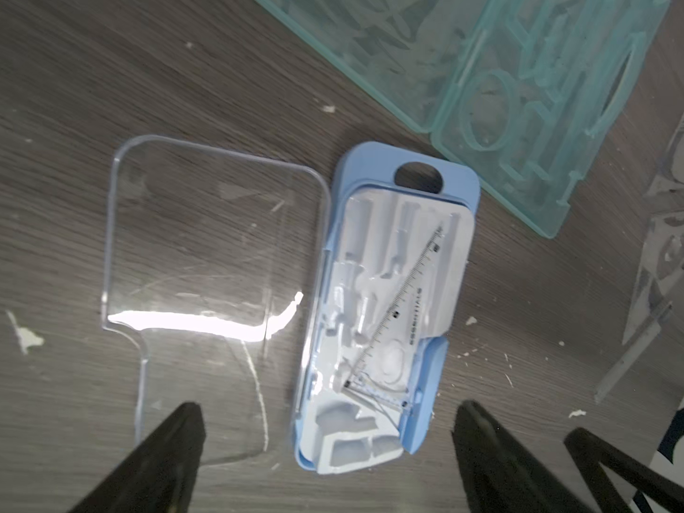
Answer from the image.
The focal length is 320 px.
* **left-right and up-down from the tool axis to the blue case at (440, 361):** 8.5 cm right; 8.1 cm down
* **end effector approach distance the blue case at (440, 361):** 10.1 cm
